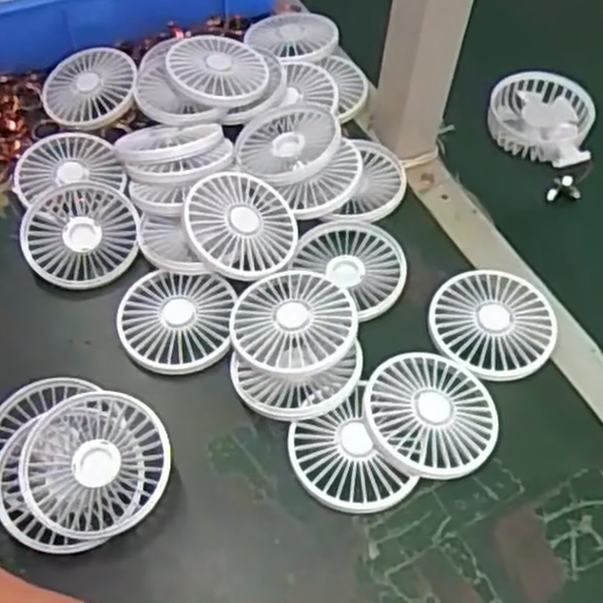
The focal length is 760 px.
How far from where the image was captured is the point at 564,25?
827 mm

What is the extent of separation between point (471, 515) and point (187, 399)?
0.656ft

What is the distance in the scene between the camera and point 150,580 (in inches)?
17.70

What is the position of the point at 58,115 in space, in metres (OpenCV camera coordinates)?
(-0.212, -0.162, 0.653)

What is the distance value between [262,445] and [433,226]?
0.744 feet

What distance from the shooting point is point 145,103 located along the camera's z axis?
0.638m

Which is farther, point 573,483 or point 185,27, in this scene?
point 185,27

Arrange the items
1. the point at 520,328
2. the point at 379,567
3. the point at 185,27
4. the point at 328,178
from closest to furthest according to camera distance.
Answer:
the point at 379,567
the point at 520,328
the point at 328,178
the point at 185,27

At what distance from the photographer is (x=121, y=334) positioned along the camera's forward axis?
0.532 metres

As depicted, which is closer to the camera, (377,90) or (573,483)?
(573,483)

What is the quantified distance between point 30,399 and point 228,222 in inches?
7.25

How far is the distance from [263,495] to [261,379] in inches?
2.99

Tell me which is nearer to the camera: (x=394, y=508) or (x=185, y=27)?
(x=394, y=508)

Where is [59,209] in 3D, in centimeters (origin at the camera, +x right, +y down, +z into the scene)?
(-18.8, -7.1, 58.3)

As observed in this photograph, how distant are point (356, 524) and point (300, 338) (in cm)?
12.8

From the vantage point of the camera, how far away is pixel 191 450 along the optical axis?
0.494 metres

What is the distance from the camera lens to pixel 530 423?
506 millimetres

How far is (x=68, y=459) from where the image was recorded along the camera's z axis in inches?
18.20

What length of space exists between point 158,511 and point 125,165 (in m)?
0.281

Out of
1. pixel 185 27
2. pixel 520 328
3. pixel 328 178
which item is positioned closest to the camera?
pixel 520 328

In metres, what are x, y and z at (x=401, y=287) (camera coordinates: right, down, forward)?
(0.073, -0.010, 0.556)

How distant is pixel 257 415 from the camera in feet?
1.658

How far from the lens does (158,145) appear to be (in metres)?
0.583
